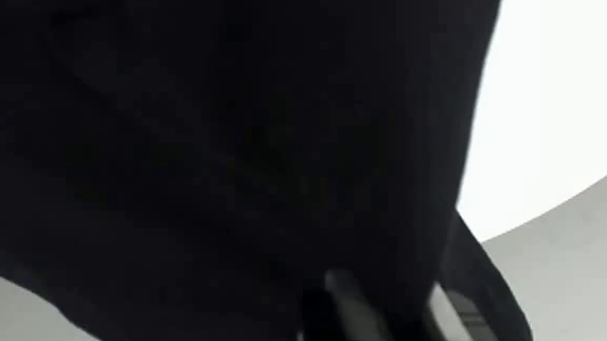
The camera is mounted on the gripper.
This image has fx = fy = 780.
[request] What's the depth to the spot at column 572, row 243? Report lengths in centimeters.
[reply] I'd estimate 123.4 centimeters.
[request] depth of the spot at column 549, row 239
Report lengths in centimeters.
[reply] Close to 125.0 centimeters.
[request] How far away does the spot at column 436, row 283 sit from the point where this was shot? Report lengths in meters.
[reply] Somewhere near 0.159 meters.
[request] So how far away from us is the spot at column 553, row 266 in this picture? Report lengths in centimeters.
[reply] Around 121.1 centimeters.
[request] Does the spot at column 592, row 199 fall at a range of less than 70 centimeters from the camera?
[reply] No
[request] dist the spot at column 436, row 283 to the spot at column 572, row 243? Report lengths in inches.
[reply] Looks like 45.1 inches.
